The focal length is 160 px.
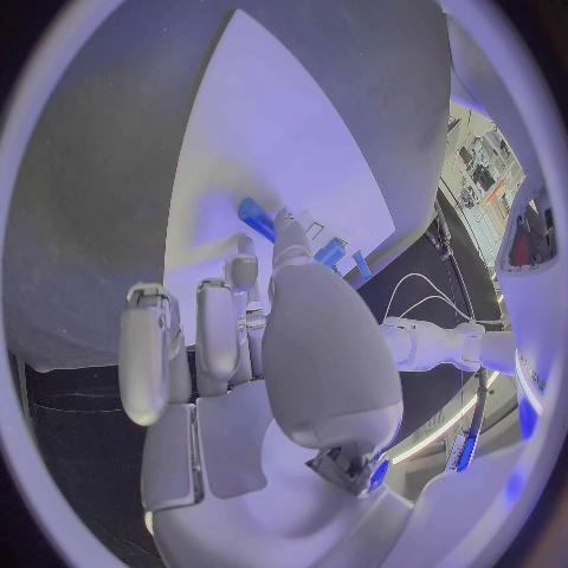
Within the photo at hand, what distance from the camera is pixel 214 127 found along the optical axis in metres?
0.063

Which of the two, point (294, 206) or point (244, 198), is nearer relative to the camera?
point (244, 198)

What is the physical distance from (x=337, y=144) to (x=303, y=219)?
0.066 m

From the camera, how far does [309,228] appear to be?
0.147 meters

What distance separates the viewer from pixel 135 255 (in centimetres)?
9.6

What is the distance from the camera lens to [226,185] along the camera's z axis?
3.65 inches

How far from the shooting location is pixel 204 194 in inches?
3.55

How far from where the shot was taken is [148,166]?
61mm

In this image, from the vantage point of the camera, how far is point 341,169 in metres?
0.118

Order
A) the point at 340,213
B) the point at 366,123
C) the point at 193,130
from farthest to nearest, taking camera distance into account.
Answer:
the point at 340,213 > the point at 366,123 > the point at 193,130

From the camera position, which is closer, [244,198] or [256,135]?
[256,135]

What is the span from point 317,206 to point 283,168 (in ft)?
0.185

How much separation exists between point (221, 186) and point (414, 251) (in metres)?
0.835

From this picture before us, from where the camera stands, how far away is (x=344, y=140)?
96 mm

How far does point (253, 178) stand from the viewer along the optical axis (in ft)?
0.318

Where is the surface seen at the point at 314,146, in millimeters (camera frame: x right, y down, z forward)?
(25, -76, 93)

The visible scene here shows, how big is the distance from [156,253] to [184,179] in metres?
0.061

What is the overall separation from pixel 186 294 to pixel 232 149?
13.5 cm

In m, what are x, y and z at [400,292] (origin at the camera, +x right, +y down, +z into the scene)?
(0.588, 0.036, 0.633)

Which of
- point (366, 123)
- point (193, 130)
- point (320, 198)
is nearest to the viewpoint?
point (193, 130)

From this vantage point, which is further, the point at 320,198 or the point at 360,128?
the point at 320,198

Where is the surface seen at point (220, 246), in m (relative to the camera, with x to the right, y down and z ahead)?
(-0.050, -0.026, 0.134)

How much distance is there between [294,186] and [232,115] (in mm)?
65
